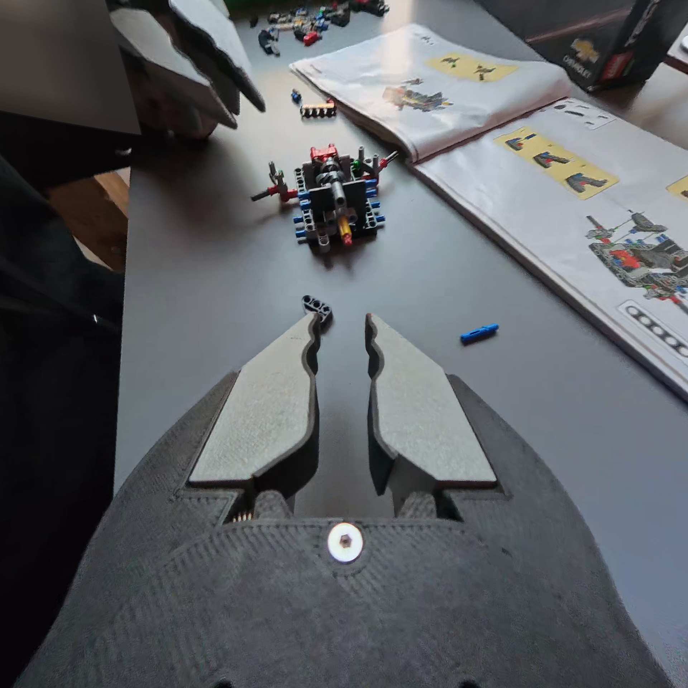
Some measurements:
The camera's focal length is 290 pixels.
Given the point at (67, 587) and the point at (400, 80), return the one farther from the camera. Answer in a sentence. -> I'd go with the point at (400, 80).
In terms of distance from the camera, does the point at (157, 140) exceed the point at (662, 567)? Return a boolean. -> True
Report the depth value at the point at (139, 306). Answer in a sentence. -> I'd estimate 213mm.
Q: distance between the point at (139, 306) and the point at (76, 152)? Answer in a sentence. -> That's roughly 243mm.
